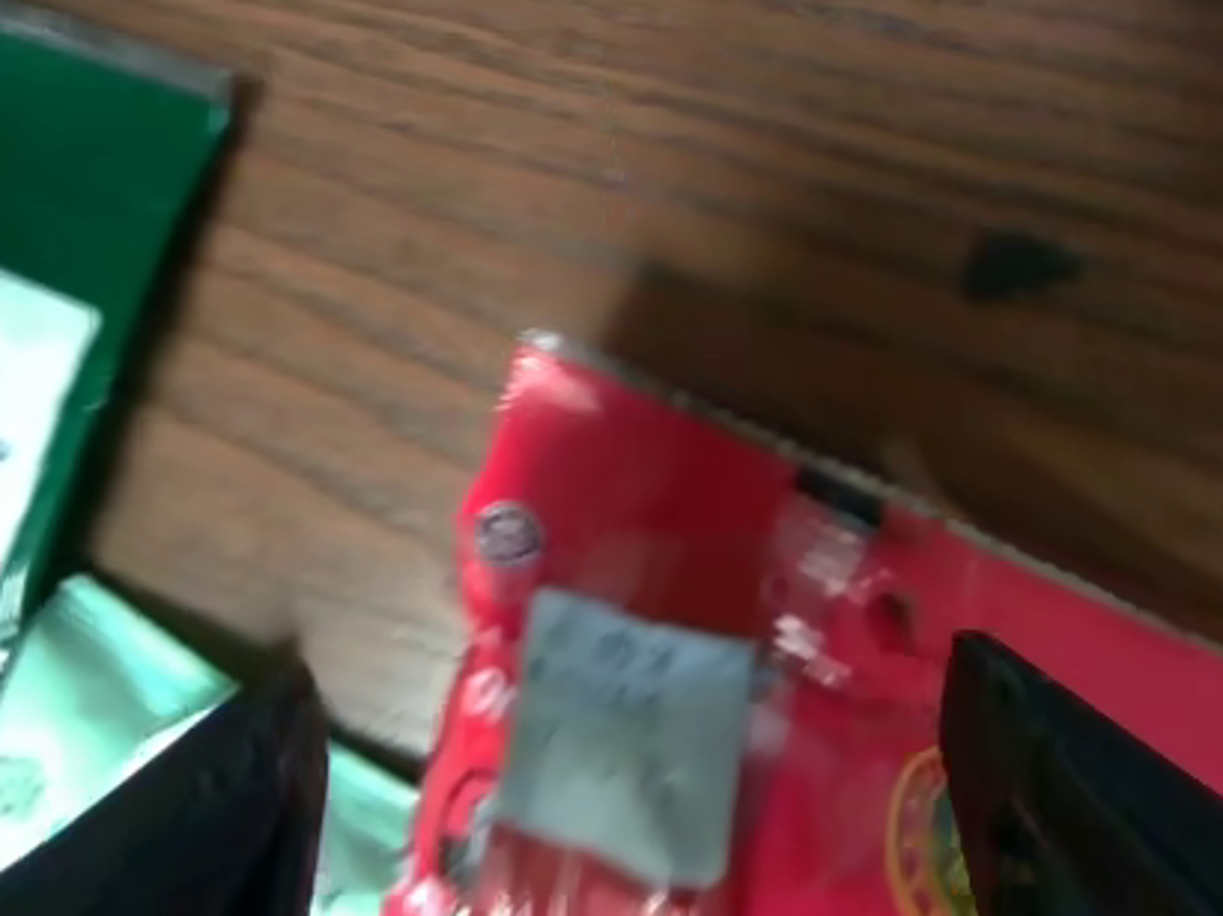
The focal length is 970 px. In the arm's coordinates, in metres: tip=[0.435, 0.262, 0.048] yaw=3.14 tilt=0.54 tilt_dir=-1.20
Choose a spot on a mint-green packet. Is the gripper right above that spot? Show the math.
Mint-green packet: pixel (111, 708)
Spot straight below the gripper: (642, 687)
Gap right in the picture ≈ -0.091 m
Gap up in the picture ≈ -0.014 m
Picture right, in the arm's axes = (cos(yaw), sin(yaw)) = (cos(3.14), sin(3.14)) = (-1.000, 0.002)
Picture up, in the arm's axes = (-sin(yaw), cos(yaw)) = (-0.002, -1.000)
Move = gap right × picture right + gap up × picture up = -0.091 × (-1.000, 0.002) + (-0.014) × (-0.002, -1.000) = (0.091, 0.014) m
New position = tip + move = (0.435, 0.262) + (0.091, 0.014) = (0.526, 0.276) m
Distance to move = √(0.091² + 0.014²) = 0.092 m
Lined up (within 0.02 m)? 0.092 ≥ 0.02, so no
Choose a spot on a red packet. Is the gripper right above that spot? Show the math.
Red packet: pixel (678, 532)
Spot straight below the gripper: (642, 687)
Gap right in the picture ≈ 0.003 m
Gap up in the picture ≈ 0.018 m
Picture right, in the arm's axes = (cos(yaw), sin(yaw)) = (cos(3.14), sin(3.14)) = (-1.000, 0.002)
Picture up, in the arm's axes = (-sin(yaw), cos(yaw)) = (-0.002, -1.000)
Move = gap right × picture right + gap up × picture up = 0.003 × (-1.000, 0.002) + 0.018 × (-0.002, -1.000) = (-0.003, -0.018) m
New position = tip + move = (0.435, 0.262) + (-0.003, -0.018) = (0.432, 0.244) m
Distance to move = √((-0.003)² + (-0.018)²) = 0.018 m
Lined up (within 0.02 m)? 0.018 < 0.02, so yes
